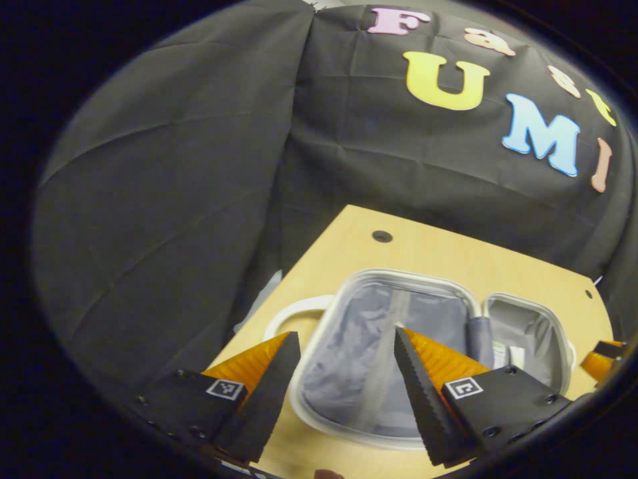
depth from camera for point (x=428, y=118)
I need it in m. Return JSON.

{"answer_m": 0.646}

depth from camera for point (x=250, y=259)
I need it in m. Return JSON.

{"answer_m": 1.014}

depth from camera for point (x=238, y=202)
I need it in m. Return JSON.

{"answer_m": 0.837}

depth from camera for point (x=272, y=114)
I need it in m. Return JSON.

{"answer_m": 0.795}

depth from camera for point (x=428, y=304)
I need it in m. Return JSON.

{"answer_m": 0.312}

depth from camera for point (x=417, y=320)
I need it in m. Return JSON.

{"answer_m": 0.288}

